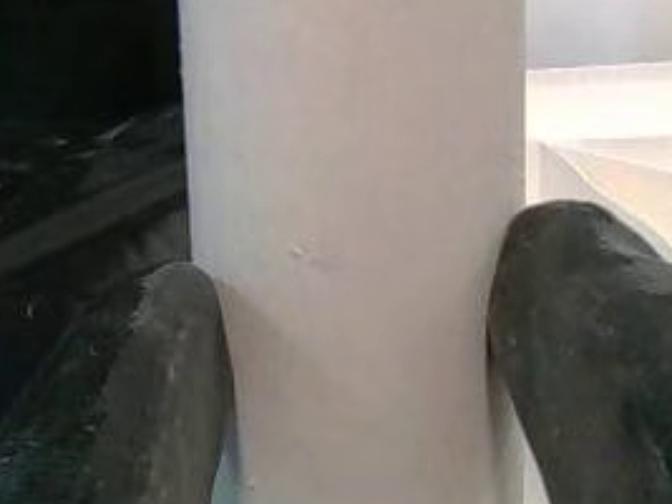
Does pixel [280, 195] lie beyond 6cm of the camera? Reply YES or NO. YES.
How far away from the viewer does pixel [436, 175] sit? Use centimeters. 9.3cm.
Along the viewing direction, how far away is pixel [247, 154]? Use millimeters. 94mm.
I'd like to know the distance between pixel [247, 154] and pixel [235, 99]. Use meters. 0.005m.
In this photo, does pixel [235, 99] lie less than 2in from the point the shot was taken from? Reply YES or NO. NO.
